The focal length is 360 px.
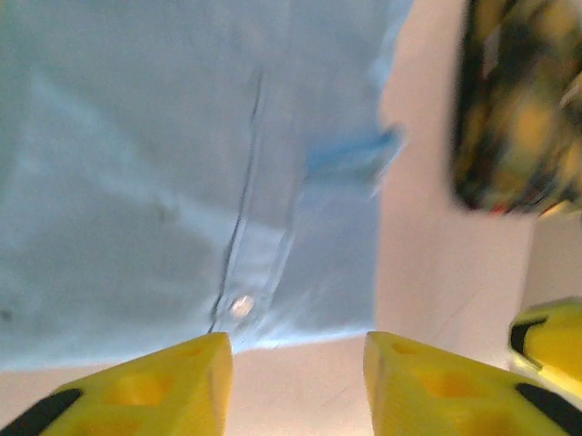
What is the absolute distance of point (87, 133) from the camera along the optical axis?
169 mm

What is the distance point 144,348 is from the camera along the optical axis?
18.1cm

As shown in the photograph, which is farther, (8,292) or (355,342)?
(355,342)

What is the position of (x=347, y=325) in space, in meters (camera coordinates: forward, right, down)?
(0.275, 0.043, 0.083)

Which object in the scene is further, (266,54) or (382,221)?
(382,221)

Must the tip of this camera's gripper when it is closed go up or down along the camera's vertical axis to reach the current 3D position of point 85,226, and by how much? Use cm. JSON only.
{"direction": "up", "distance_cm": 3.1}

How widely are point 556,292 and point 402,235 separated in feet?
1.55

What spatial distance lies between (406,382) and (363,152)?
0.26m

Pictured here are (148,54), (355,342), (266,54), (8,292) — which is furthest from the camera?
(355,342)

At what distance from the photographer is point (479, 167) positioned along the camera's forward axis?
0.40 m

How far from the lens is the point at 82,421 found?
5.6cm

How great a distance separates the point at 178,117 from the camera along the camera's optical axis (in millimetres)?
197

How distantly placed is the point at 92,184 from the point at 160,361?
0.412 ft

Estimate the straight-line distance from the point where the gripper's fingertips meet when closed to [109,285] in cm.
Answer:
11.9

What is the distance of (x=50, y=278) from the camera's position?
0.520 feet

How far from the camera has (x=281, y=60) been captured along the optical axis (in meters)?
0.25

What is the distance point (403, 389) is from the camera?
64mm

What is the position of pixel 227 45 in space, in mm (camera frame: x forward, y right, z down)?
(219, -39, -106)

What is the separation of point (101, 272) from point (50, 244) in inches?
0.98

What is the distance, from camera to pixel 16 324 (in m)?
0.15

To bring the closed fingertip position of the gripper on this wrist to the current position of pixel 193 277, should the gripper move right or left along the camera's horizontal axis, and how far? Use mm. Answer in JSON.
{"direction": "left", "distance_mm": 55}

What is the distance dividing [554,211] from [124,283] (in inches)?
21.99

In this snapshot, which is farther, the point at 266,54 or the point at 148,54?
the point at 266,54

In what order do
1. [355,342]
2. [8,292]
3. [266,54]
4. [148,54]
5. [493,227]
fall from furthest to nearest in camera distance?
[493,227] → [355,342] → [266,54] → [148,54] → [8,292]

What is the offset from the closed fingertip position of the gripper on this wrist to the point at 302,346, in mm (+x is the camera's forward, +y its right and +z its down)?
(214, 8, 76)

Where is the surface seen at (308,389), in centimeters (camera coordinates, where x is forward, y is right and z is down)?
(31.8, 1.5, 15.3)

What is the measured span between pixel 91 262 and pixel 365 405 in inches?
12.73
